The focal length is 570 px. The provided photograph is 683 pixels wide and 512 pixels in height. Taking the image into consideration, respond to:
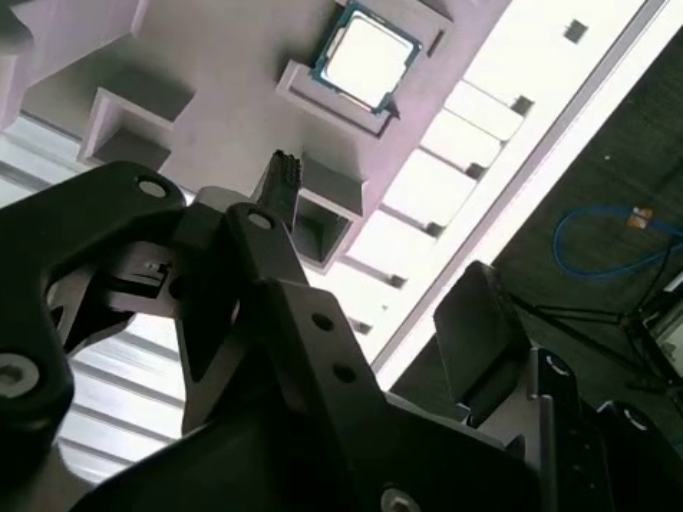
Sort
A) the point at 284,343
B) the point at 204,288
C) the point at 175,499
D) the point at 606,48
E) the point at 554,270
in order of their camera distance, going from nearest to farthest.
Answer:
1. the point at 175,499
2. the point at 284,343
3. the point at 204,288
4. the point at 606,48
5. the point at 554,270

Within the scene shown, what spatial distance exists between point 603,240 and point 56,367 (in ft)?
4.587

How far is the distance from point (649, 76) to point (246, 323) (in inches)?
49.14

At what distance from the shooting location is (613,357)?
3.769 feet

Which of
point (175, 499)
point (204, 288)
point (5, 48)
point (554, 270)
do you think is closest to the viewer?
point (175, 499)

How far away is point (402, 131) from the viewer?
0.286 metres

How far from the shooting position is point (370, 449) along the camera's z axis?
71mm

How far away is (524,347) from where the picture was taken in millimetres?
128

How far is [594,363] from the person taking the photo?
146.9 centimetres

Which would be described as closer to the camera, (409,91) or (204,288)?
(204,288)

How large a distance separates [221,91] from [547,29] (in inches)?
6.15

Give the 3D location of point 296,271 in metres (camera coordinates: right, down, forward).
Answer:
(-0.008, 0.003, 0.106)

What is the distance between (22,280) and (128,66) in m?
0.222

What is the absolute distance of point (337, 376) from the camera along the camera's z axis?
8.4 cm

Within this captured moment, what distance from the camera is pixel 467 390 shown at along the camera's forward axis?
0.133 metres

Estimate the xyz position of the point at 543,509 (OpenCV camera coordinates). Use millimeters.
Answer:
(28, 36, 79)

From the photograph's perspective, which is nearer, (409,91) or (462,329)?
(462,329)

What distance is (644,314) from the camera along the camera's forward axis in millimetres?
1261

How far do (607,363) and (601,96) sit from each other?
135.9 cm

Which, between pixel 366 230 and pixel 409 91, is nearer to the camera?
pixel 409 91

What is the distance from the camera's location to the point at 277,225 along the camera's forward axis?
0.117 meters

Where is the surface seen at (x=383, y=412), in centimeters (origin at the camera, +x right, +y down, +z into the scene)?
(0.6, 2.2, 7.9)

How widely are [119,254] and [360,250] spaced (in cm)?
23.5
